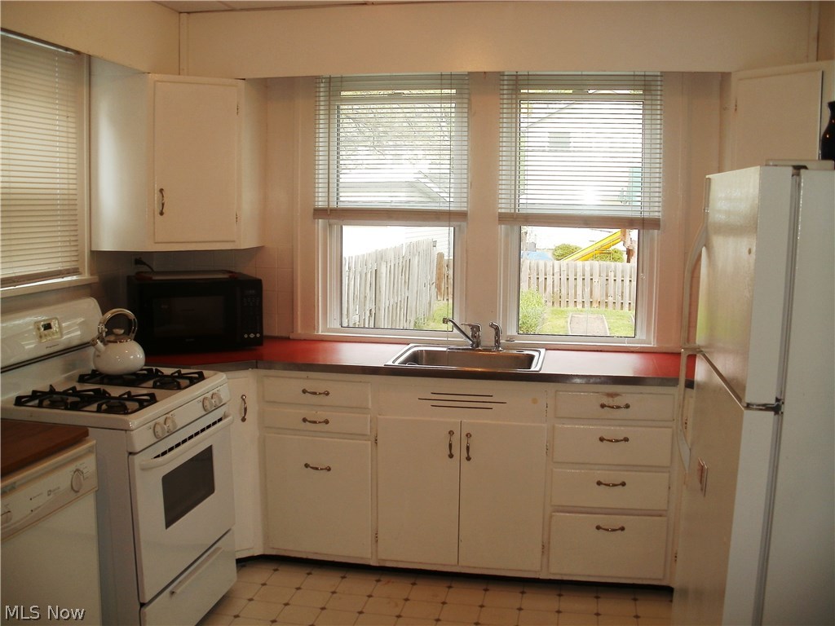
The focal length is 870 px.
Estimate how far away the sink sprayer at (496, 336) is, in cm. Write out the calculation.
Endpoints: (494, 322), (499, 350)
Real size ≈ 12.8 cm
Apparent size = √((499 − 494)² + (350 − 322)²) = 28 px
Depth = focal length × real size ÷ apparent size = 870 × 12.8 ÷ 28 = 397.7 cm
